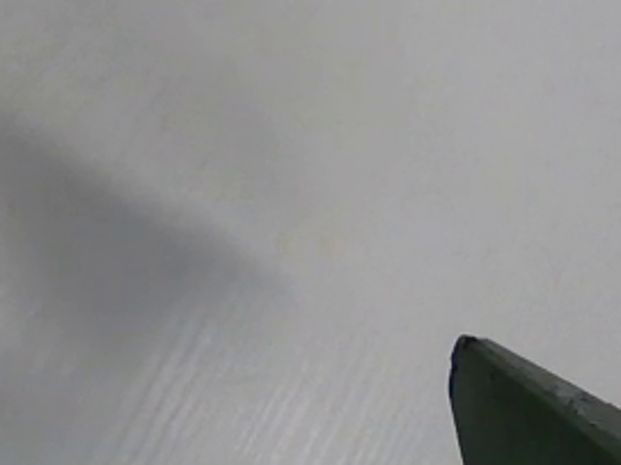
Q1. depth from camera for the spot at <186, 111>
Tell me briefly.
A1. The spot at <186, 111> sits about 7.0 in away.

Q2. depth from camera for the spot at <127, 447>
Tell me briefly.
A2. The spot at <127, 447> sits about 7.0 in away.

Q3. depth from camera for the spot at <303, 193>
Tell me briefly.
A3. The spot at <303, 193> sits about 7.7 in away.

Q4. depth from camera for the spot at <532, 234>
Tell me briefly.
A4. The spot at <532, 234> sits about 9.1 in away.

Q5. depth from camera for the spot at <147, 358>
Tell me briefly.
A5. The spot at <147, 358> sits about 7.0 in away.

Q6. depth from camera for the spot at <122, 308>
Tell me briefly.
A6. The spot at <122, 308> sits about 6.9 in away.

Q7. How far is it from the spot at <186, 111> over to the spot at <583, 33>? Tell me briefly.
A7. About 4.4 in apart.

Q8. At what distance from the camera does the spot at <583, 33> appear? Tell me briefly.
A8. I'd estimate 9.3 in.

